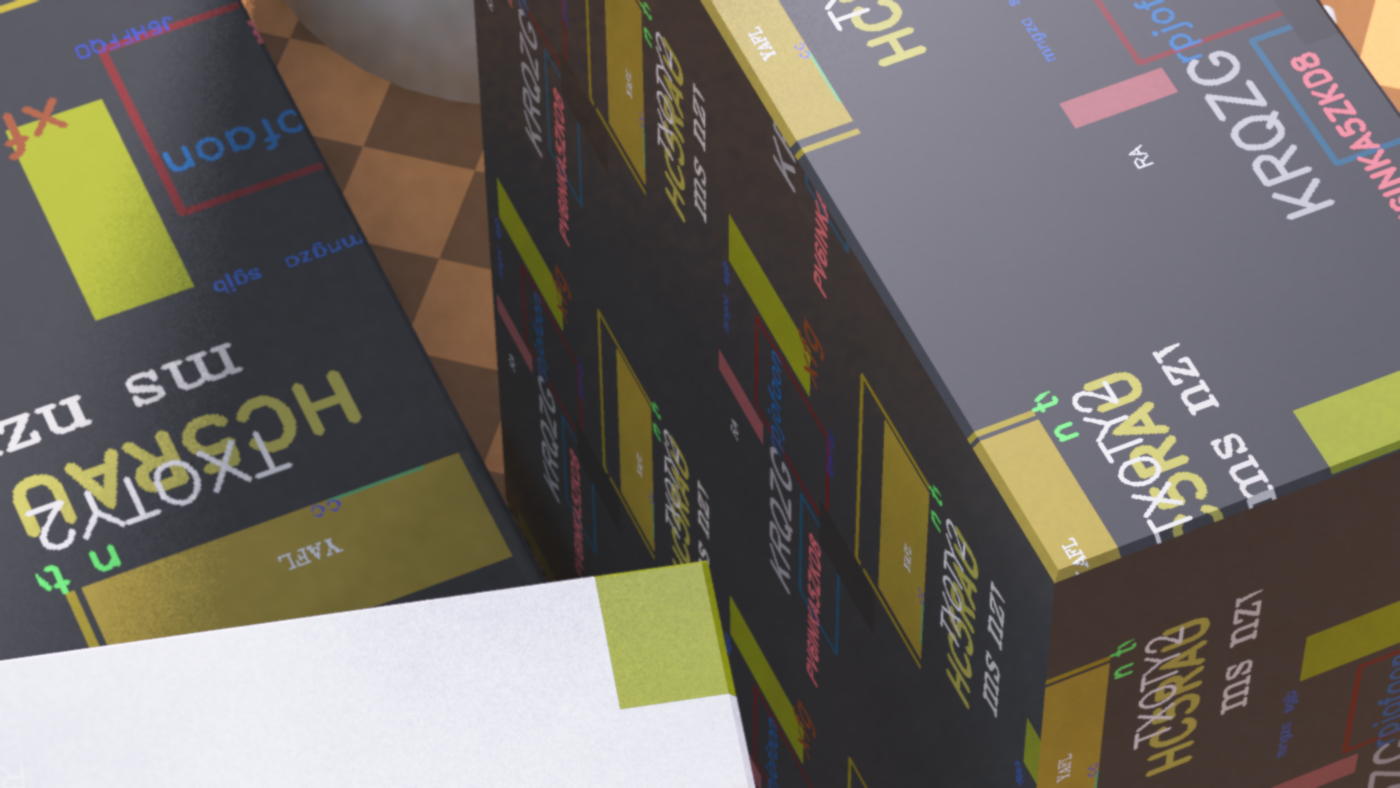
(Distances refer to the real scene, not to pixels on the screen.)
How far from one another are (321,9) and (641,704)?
282 millimetres

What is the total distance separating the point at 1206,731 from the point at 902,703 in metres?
0.045

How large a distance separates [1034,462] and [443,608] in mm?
70

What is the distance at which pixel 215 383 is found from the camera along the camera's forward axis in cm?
71.6

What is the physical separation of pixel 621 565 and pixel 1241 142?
16.9 cm

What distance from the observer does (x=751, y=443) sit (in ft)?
1.934

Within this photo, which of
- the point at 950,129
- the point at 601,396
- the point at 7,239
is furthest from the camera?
the point at 7,239

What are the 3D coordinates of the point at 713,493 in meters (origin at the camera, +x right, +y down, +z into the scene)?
(0.002, 0.012, 0.615)

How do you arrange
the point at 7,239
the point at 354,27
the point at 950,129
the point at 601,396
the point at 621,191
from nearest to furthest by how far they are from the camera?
the point at 950,129 < the point at 621,191 < the point at 601,396 < the point at 7,239 < the point at 354,27

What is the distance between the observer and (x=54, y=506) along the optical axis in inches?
27.67

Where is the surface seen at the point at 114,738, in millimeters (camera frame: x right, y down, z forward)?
(-62, 37, 522)

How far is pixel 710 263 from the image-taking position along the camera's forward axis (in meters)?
0.579

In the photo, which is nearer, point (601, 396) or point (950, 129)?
point (950, 129)

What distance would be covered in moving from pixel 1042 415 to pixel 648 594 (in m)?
0.051

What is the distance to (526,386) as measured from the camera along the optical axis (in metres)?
0.694

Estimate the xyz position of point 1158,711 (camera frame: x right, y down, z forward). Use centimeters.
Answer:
(4.9, 3.4, 52.6)

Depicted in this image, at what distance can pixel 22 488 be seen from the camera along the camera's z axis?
2.312 ft

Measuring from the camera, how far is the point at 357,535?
0.699 meters

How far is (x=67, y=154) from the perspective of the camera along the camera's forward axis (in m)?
0.743

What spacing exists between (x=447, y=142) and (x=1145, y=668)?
28.3cm

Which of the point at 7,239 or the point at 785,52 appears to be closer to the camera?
the point at 785,52

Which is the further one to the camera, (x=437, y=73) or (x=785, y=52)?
(x=437, y=73)

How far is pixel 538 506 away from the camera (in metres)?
0.714
